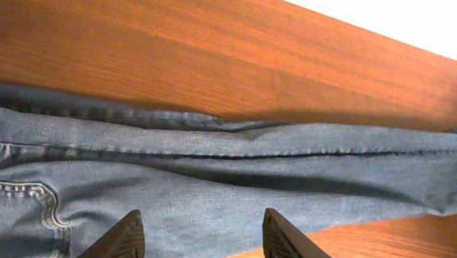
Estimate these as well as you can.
Teleop check — nudging the hand 7 cm forward, would it still be short of the back pocket seen at (7, 219)? Answer: yes
Teleop check — nudging the hand 40 cm forward, would it still be short of the denim seen at (212, 171)? Answer: no
Must the jaws be moved left so they line up with the back pocket seen at (7, 219)? Answer: yes
What left-right shift would put the TCP in line with the denim seen at (212, 171)? Answer: right by 1.0 cm
